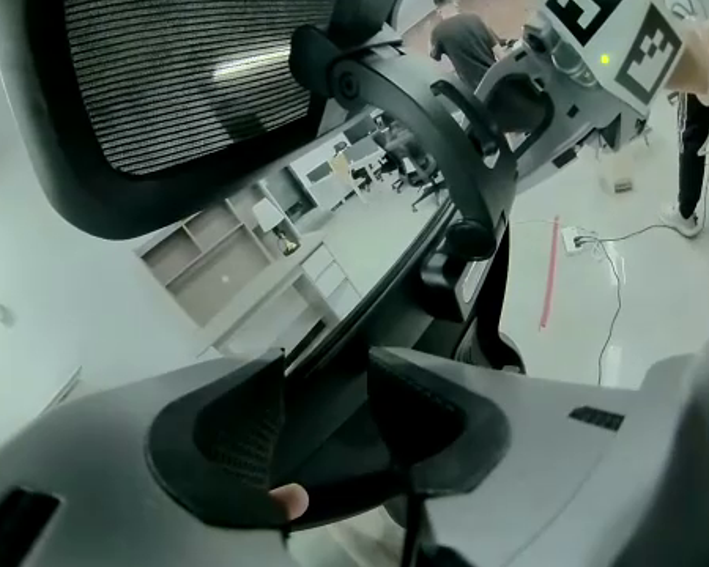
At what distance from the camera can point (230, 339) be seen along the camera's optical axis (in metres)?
1.077

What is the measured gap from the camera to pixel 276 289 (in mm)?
1208

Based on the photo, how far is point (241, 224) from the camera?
1.368 meters

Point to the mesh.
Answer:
(205,27)

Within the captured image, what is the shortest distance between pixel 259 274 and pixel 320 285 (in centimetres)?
43.4

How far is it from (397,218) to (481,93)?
2741 mm

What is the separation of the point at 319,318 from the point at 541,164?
1664 mm

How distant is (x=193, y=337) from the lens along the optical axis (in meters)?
1.232

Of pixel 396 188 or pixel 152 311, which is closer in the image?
pixel 152 311

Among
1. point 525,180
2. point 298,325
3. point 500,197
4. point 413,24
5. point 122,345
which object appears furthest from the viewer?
point 413,24

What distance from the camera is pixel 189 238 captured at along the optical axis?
1.207 meters

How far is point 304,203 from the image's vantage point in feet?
15.837

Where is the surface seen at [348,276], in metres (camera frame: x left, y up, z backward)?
(0.035, 0.045, -1.548)

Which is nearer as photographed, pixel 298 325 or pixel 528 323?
pixel 528 323

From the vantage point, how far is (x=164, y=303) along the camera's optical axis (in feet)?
3.632

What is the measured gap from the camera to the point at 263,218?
133.0 cm

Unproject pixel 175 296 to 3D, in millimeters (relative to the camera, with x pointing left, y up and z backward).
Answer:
(1054, -119, -1208)

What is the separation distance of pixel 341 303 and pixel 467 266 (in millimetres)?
1412
